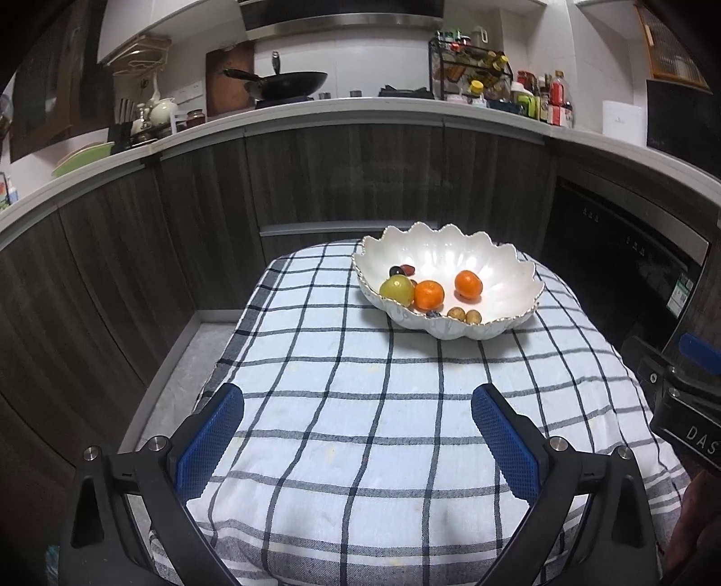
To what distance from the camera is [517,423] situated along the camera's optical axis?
75 mm

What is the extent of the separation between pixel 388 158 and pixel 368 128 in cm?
10.8

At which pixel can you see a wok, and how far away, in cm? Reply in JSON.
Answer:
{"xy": [289, 84], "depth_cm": 71.2}

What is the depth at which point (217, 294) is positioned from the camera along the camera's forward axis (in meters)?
1.018

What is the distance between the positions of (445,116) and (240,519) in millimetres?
921

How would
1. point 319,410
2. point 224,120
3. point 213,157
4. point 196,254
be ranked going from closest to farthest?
point 319,410
point 224,120
point 213,157
point 196,254

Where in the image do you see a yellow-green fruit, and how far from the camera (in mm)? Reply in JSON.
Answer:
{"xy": [397, 289], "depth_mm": 361}

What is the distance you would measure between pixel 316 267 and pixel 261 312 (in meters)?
0.148

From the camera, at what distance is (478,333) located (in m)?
0.294

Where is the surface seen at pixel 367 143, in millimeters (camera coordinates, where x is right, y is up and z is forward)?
(29, 465, 688)

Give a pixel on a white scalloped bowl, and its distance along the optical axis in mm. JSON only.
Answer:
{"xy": [496, 266], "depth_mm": 434}

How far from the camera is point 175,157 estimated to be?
67.6 centimetres

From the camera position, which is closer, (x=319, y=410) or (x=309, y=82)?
(x=319, y=410)

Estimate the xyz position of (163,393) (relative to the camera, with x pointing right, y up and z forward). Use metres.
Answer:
(-0.706, -0.315, 0.798)

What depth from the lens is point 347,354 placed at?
0.332 m

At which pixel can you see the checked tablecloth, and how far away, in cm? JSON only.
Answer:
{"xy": [361, 406], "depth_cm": 27.0}

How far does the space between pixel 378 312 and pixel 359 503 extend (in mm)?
262

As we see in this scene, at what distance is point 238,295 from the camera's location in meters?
1.020

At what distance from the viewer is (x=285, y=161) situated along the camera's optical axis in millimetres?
721

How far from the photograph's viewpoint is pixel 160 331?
2.653 feet

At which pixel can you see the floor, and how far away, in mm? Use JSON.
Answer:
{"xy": [183, 363], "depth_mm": 920}

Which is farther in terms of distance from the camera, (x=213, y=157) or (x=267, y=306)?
(x=213, y=157)
